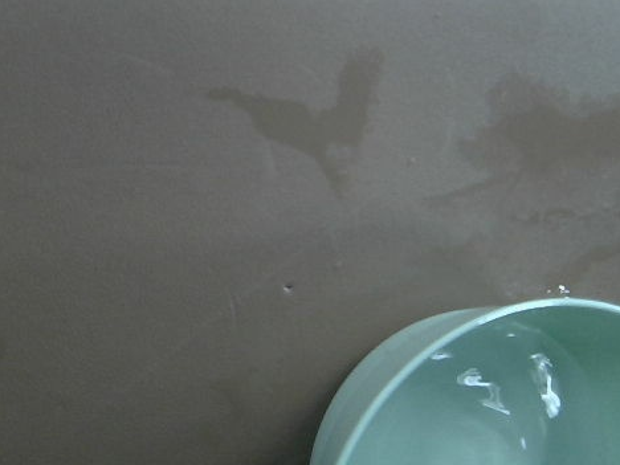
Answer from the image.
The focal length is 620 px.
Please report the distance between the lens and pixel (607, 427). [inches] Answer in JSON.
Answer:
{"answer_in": 8}
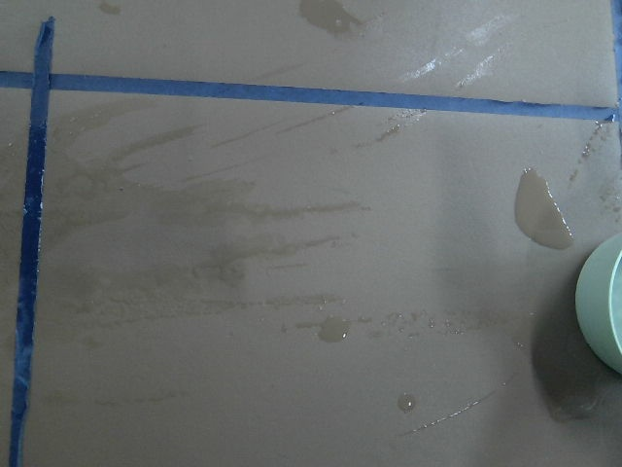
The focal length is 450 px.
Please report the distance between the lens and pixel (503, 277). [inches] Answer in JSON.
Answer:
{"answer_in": 12}
